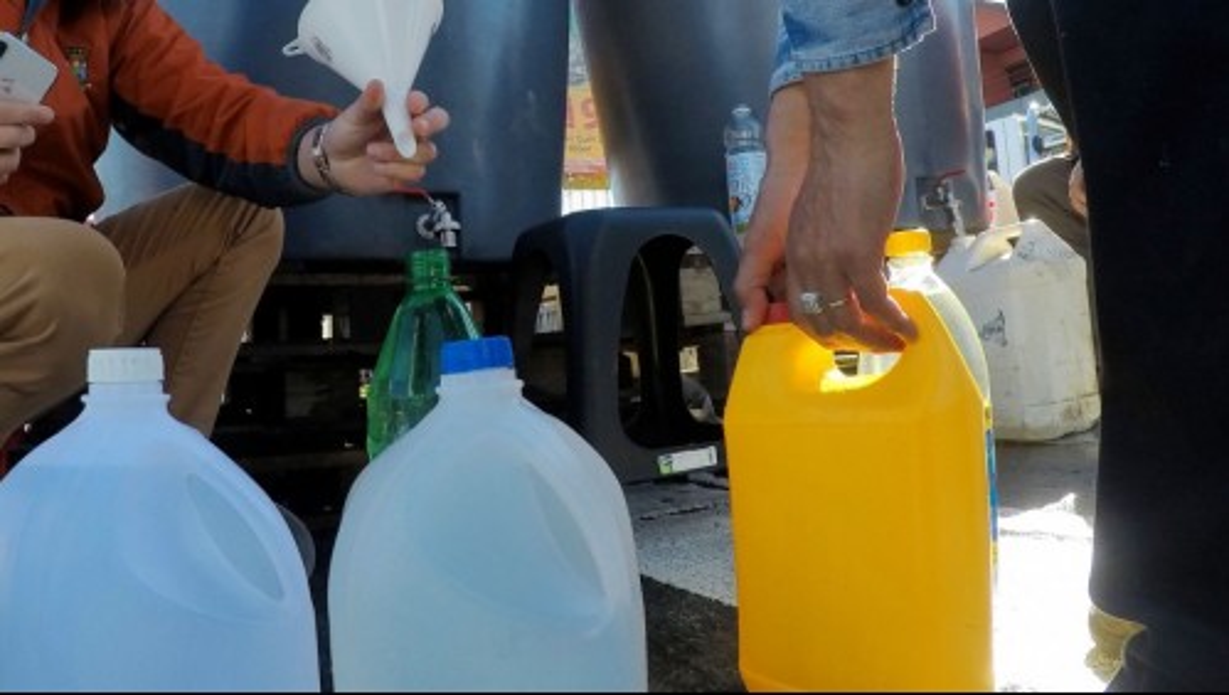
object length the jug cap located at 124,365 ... 5 cm
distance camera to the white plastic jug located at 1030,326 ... 233 cm
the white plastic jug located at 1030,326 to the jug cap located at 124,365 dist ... 162 cm
